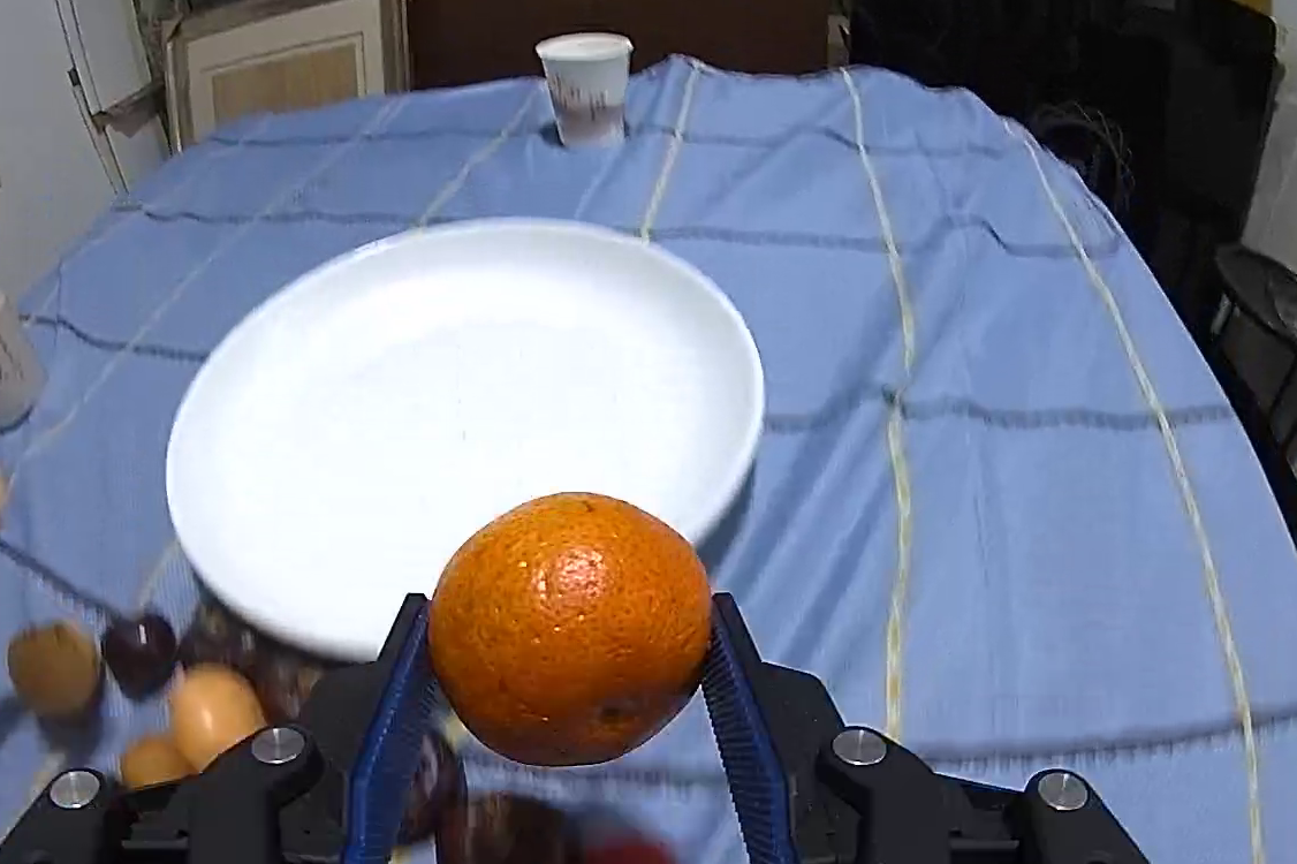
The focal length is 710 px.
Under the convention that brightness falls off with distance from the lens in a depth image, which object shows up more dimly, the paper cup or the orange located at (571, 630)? the paper cup
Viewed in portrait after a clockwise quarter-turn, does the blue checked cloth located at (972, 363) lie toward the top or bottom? bottom
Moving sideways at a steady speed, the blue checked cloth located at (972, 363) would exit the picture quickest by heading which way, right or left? right
